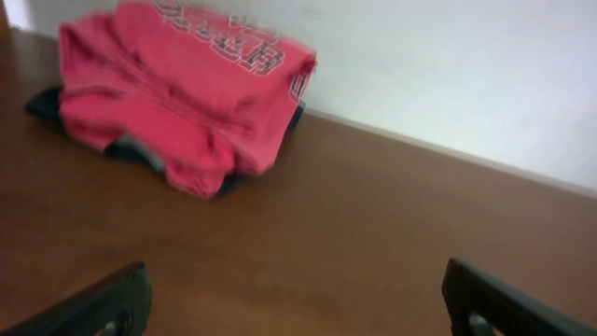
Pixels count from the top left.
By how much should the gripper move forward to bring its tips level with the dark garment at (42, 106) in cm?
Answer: 27.4
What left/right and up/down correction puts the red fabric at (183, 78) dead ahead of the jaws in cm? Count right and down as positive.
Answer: -11.2, -2.2
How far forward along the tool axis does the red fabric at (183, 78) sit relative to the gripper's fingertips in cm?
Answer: 23.1
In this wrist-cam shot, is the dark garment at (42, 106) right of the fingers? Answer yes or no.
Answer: no
